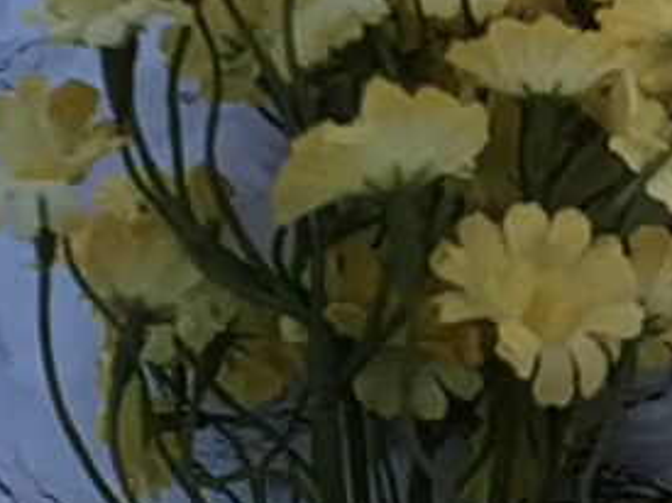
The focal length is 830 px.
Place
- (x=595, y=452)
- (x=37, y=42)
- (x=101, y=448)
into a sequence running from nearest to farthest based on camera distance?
(x=595, y=452), (x=101, y=448), (x=37, y=42)

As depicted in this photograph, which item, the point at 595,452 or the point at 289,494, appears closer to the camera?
the point at 595,452

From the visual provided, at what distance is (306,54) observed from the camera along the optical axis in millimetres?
96

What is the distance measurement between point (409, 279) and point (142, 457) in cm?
5.3

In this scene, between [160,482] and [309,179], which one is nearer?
[309,179]

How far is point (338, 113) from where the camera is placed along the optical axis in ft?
0.340

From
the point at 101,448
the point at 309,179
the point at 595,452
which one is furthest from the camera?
the point at 101,448

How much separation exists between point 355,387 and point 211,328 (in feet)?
0.074

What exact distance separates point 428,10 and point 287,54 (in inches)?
0.71

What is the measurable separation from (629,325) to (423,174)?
2.7 centimetres

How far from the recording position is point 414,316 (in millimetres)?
92

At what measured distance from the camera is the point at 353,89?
102mm

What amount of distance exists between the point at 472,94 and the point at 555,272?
0.024m

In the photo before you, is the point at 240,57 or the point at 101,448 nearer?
the point at 240,57

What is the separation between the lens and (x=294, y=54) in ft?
0.311

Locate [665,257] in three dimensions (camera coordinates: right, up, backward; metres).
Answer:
(0.039, -0.001, -0.092)

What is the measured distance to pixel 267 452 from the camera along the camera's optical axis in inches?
5.12

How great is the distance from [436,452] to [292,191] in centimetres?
5.0

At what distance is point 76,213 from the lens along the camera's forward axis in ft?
0.331

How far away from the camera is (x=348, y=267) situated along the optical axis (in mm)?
101

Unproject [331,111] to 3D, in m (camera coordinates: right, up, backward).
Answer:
(-0.001, 0.018, -0.103)

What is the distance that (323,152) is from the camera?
0.084 metres

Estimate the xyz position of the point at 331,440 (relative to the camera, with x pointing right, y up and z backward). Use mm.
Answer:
(-1, -24, -102)
